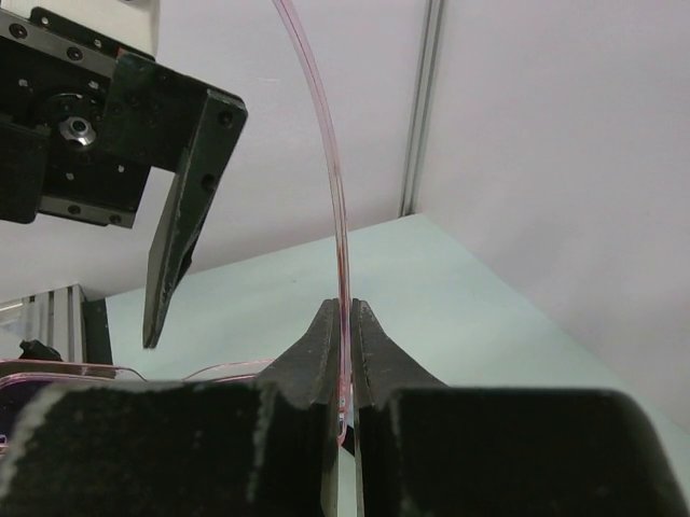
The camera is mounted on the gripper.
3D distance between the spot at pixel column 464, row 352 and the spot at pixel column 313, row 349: 635 millimetres
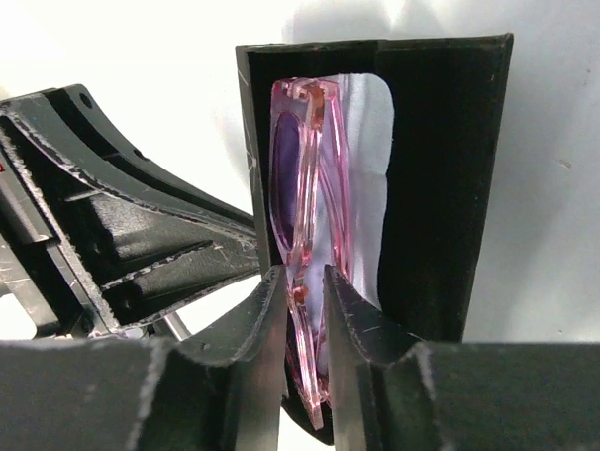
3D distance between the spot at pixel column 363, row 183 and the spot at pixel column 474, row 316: 57 millimetres
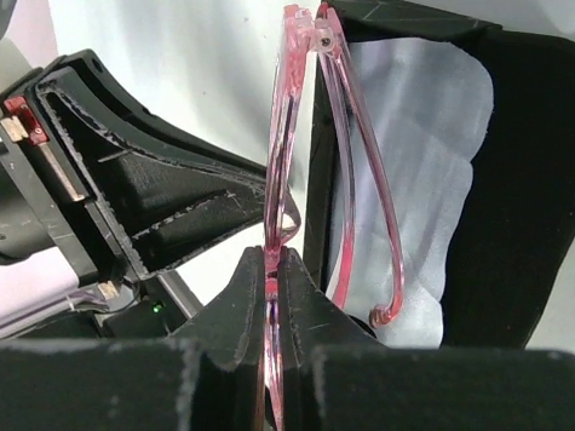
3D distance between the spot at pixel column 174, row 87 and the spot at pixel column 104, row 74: 107 millimetres
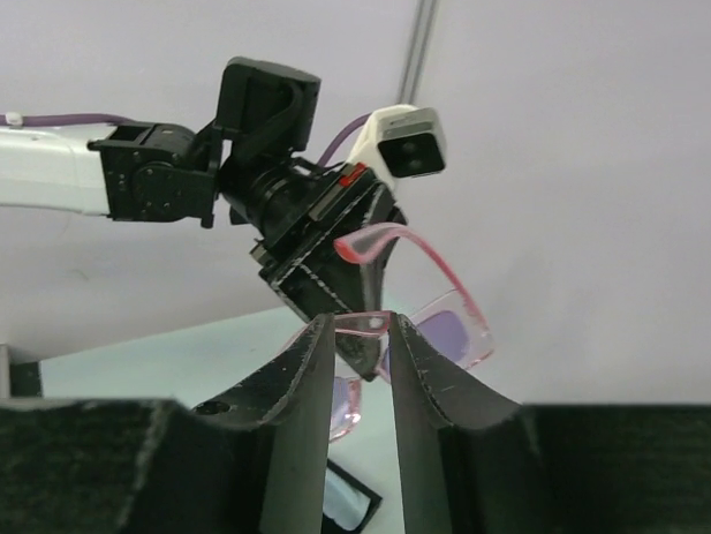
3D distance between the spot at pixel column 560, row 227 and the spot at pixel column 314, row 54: 501 millimetres
